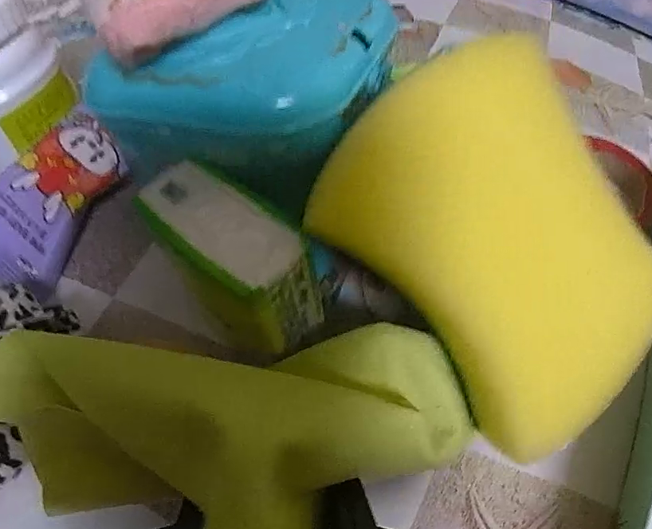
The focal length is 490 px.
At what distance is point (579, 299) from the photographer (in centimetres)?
10.6

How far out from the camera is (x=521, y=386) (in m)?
0.109

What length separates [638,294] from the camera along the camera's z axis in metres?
0.112

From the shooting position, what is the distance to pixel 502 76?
0.323 ft

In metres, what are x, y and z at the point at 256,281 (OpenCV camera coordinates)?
(-0.015, 0.004, 0.105)

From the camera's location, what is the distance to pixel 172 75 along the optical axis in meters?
0.113

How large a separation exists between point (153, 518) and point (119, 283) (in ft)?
0.307

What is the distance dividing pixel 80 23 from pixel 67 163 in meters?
0.246

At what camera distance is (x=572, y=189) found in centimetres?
10.4

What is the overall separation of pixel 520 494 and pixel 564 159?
9.9cm

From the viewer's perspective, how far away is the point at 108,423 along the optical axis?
98 mm

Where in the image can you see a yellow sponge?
(492,279)

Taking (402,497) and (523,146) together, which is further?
(402,497)

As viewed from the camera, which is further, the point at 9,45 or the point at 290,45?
the point at 9,45

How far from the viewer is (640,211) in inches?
7.23

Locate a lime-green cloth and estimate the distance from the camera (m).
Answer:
[198, 422], 0.101 m

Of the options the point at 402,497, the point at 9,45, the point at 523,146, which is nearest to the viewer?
the point at 523,146

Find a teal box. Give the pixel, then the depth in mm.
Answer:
(253,80), 111 mm

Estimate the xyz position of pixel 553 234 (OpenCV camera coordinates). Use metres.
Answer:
(0.051, -0.009, 0.102)

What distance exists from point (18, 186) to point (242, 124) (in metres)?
0.126
